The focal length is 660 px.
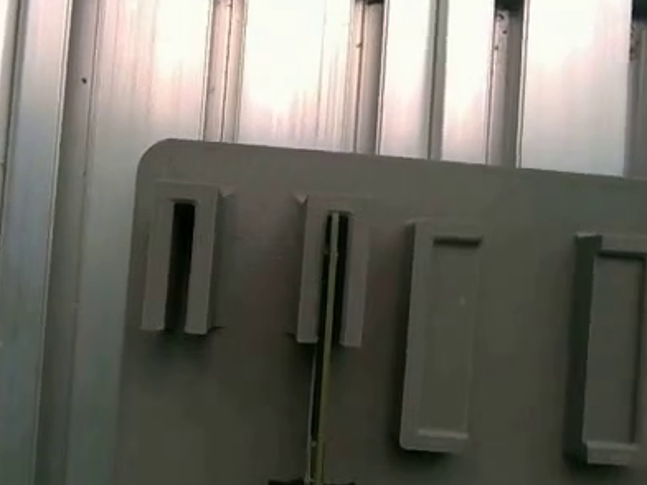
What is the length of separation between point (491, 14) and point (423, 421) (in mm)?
115

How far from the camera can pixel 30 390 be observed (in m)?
0.172

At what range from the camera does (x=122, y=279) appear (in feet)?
0.576

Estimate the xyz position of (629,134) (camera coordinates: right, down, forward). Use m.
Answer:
(0.087, -0.031, 0.195)

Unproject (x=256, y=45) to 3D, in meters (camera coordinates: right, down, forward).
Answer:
(-0.019, -0.055, 0.184)

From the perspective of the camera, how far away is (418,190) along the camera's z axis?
0.177 m

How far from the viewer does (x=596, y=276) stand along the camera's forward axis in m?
0.172

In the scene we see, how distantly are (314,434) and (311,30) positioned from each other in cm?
11.0

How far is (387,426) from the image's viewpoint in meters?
0.174

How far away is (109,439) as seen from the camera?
0.173 meters

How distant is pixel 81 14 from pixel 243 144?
6.3 cm

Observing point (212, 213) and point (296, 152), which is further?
point (296, 152)

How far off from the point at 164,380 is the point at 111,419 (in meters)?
0.020

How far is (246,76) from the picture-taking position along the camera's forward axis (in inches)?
7.20

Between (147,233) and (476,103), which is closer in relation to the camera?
(147,233)

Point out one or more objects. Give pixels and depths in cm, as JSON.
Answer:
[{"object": "grey fixture plate", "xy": [240, 414], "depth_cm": 17.1}]

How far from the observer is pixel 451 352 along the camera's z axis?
168 mm
